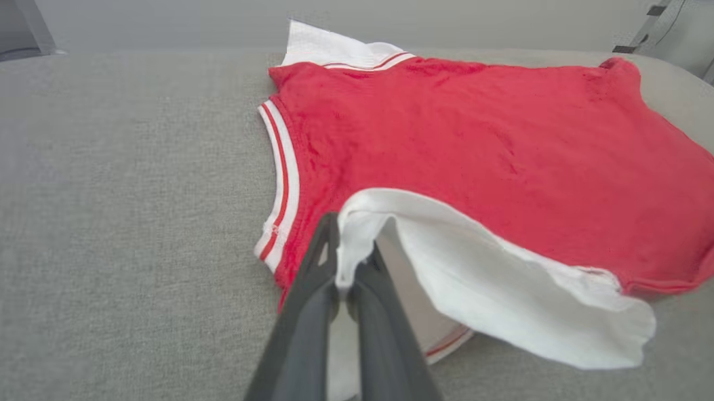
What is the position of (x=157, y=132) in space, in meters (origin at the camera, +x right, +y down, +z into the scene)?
(-0.155, -0.054, 0.245)

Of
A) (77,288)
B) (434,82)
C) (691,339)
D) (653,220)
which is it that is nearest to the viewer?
(77,288)

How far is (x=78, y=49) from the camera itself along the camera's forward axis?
1.712 feet

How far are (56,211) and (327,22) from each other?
0.529 metres

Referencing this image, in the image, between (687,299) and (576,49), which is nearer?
(687,299)

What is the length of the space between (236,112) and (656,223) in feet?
1.139

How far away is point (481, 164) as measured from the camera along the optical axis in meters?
0.273

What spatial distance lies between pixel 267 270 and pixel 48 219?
0.142m

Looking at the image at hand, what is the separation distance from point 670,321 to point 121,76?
1.560 feet

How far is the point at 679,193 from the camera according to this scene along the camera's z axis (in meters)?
0.292

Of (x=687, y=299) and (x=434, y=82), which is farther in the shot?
(x=434, y=82)

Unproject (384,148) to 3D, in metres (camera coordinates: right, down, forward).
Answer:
(0.021, -0.041, 0.260)

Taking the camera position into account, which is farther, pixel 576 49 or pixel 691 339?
pixel 576 49

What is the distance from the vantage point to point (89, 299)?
0.162 metres

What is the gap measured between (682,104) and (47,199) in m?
0.675

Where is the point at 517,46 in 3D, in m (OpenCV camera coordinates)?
(0.335, -0.324, 0.713)

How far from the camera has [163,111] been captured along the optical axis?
0.262 meters

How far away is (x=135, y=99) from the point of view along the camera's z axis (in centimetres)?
26.8

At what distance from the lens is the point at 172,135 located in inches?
9.65

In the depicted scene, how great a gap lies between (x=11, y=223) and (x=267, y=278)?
0.538 feet

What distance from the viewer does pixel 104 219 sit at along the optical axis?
0.626 feet

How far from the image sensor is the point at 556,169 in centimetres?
28.5

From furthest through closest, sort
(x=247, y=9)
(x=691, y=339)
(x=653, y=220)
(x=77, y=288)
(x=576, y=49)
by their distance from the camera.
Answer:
(x=576, y=49) → (x=247, y=9) → (x=653, y=220) → (x=691, y=339) → (x=77, y=288)
